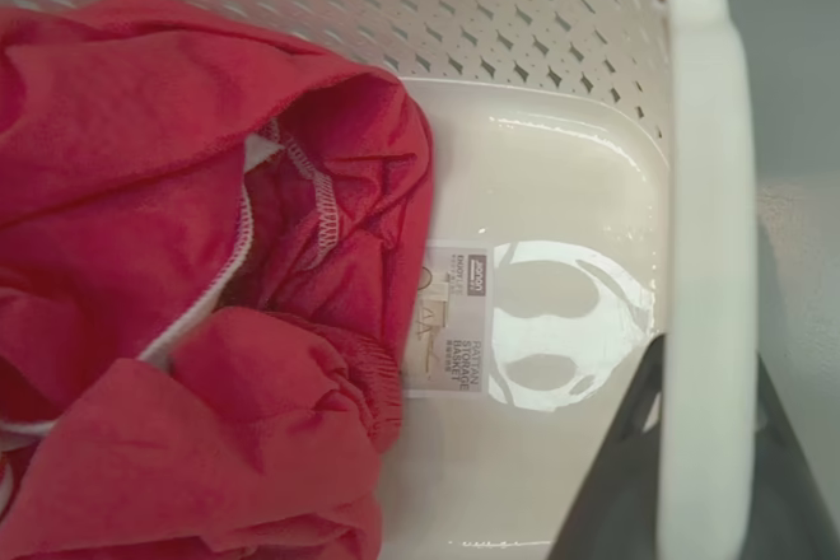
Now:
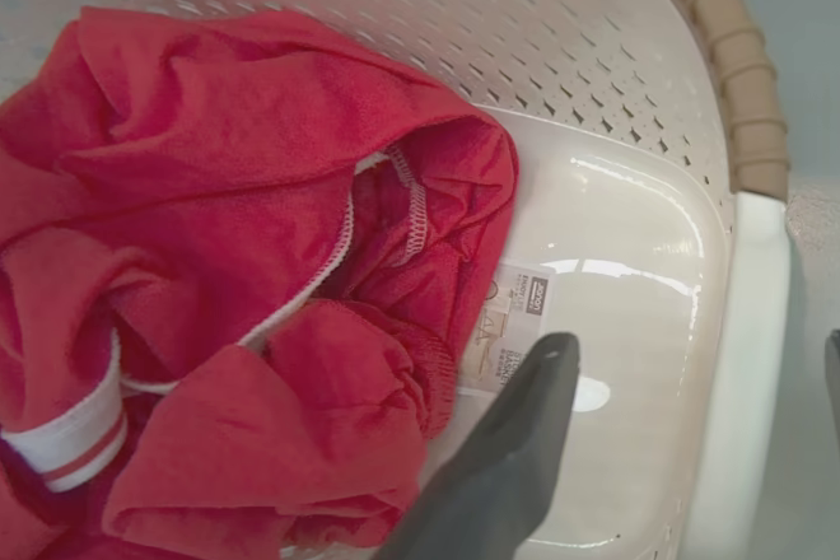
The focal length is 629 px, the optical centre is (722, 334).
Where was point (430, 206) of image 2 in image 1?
[339, 193]
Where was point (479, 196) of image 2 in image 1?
[392, 172]
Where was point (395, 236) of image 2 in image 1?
[304, 232]
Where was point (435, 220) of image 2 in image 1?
[347, 208]
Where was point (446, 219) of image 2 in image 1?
[359, 204]
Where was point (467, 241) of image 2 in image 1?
[387, 225]
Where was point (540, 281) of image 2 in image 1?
[478, 258]
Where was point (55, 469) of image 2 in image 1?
out of view
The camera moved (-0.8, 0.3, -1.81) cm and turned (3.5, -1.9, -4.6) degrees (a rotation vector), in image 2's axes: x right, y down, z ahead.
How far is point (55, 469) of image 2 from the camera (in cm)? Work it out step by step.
Same point in image 1: out of view, so can't triangulate
Depth ≈ 13.5 cm
